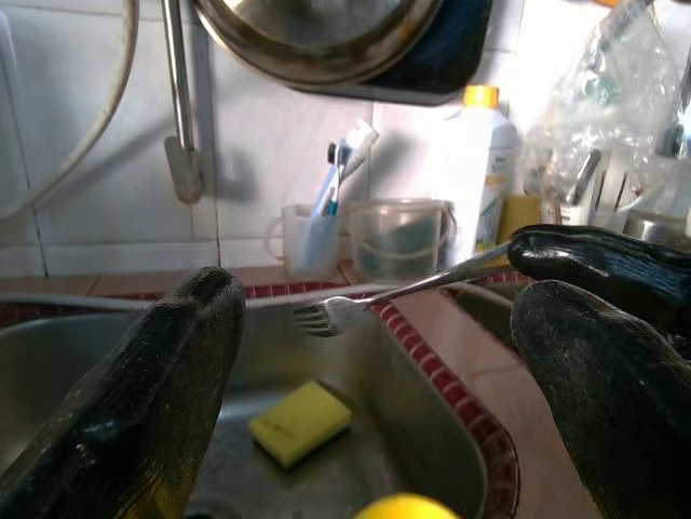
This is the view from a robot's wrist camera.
Estimate the camera's range to pixel [36, 285]. Answer: Looks like 46.6 centimetres.
Estimate the camera's range to pixel [72, 21]. Answer: Looks like 42.7 centimetres.
Estimate the camera's range to pixel [369, 411]. Answer: Looks like 48.1 centimetres.
